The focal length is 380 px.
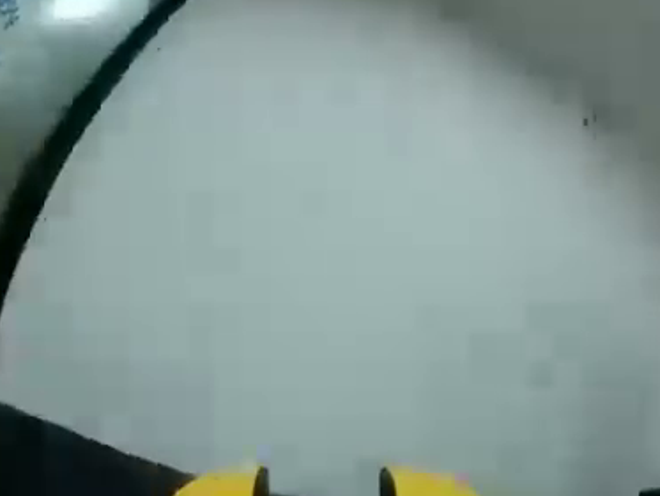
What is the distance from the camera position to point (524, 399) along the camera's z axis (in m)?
0.76

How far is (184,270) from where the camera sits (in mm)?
646

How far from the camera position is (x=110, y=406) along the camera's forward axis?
514 mm

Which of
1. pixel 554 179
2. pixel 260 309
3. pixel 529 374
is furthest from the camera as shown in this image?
pixel 554 179

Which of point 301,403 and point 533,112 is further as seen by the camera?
point 533,112

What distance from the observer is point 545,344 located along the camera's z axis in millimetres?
838

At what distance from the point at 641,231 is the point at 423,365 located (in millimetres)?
1401

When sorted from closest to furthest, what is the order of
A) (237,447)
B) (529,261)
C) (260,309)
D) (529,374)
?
(237,447) < (260,309) < (529,374) < (529,261)

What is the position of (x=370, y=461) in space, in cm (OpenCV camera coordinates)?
(7.6, 39.2, 61.0)

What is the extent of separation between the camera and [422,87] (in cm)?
105.3

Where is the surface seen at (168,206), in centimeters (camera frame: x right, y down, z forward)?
(-31.2, -8.8, 68.2)

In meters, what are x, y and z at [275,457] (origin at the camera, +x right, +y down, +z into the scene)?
(-0.097, 0.357, 0.566)

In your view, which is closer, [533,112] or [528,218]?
[528,218]

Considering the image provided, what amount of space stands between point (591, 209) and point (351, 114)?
37.85 inches

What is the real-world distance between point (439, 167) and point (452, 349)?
0.47 m

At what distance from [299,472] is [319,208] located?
517mm

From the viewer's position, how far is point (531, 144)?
1147 mm

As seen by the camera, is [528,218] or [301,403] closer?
[301,403]

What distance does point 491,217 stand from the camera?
36.69 inches

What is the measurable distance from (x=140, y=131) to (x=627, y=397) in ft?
5.27

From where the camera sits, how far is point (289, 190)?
0.77 metres

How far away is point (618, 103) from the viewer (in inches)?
54.83

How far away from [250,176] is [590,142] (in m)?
1.51
